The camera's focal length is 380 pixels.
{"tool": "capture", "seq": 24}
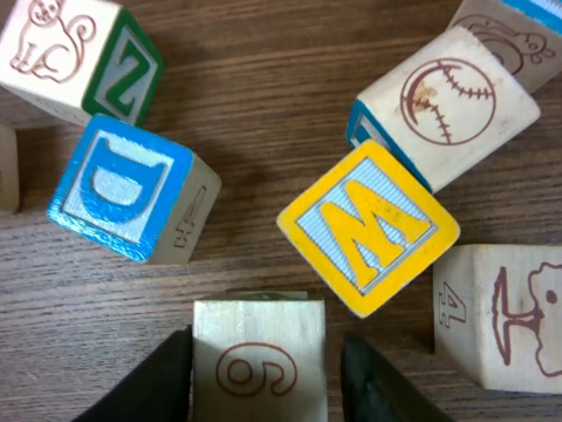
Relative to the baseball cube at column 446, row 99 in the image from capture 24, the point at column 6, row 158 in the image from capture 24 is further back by 3 cm.
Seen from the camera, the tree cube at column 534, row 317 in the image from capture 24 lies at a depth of 8 cm.
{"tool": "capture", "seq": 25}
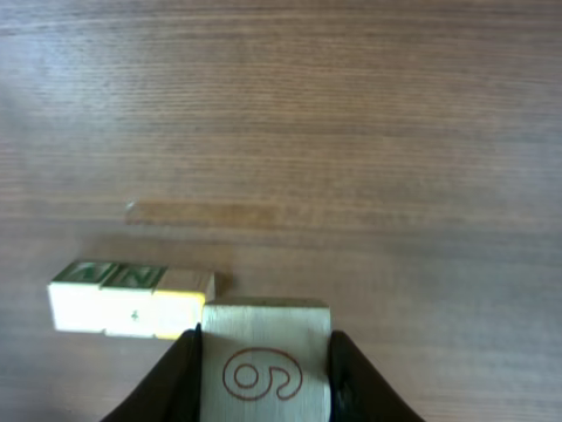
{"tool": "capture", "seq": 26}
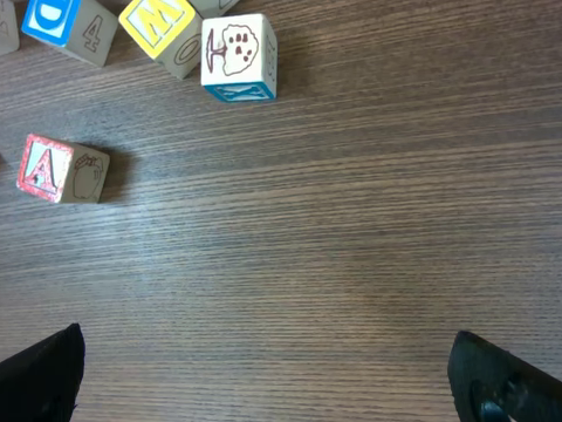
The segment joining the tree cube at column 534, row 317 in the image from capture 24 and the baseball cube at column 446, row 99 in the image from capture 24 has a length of 5 cm.
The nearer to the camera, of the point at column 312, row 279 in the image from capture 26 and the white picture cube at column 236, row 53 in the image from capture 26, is the white picture cube at column 236, row 53 in the image from capture 26.
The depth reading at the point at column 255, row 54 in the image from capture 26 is 17 cm.
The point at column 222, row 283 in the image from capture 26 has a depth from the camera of 20 cm.
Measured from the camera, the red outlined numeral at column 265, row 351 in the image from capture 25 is 9 cm away.
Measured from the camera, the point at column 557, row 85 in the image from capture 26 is 17 cm away.
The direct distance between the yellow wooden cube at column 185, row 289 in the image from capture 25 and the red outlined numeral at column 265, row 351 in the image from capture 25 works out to 13 cm.
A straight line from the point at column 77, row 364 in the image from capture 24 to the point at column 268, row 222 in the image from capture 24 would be 8 cm long.
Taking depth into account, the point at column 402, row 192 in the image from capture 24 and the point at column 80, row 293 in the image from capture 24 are 10 cm apart.
